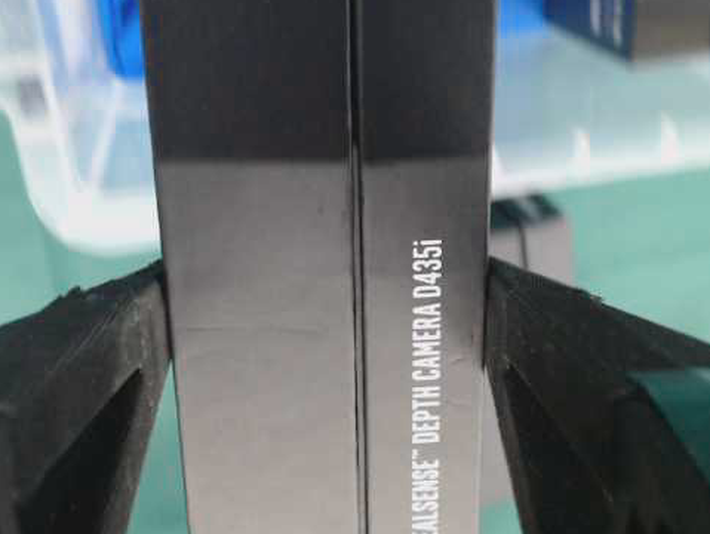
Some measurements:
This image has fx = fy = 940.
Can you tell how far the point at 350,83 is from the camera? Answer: Maybe 6 inches.
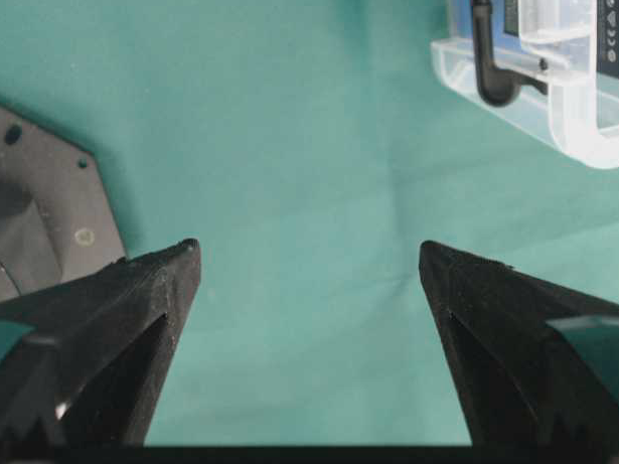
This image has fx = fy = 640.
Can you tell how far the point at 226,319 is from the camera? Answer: Maybe 18 inches.
